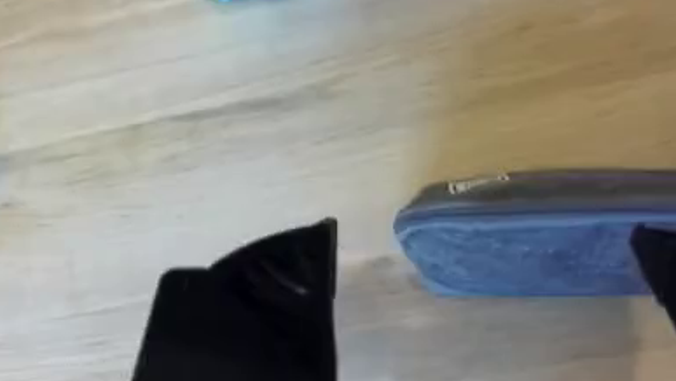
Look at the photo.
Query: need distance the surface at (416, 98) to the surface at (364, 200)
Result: Measured point to point, the surface at (416, 98) and the surface at (364, 200) are 8.6 centimetres apart.
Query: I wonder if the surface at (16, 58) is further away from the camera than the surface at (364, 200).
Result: yes
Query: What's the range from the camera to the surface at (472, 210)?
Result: From the viewpoint of this photo, the surface at (472, 210) is 36.6 centimetres away.
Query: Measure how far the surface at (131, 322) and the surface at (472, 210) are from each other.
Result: Going straight from the surface at (131, 322) to the surface at (472, 210) covers 26.8 centimetres.
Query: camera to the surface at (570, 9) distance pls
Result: The scene depth at the surface at (570, 9) is 47.2 centimetres.
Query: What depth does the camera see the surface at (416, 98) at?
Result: The surface at (416, 98) sits 47.5 centimetres from the camera.
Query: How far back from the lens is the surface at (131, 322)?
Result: The z-distance from the camera to the surface at (131, 322) is 47.1 centimetres.
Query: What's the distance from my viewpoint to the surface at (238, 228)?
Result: The picture puts the surface at (238, 228) at a depth of 47.4 centimetres.
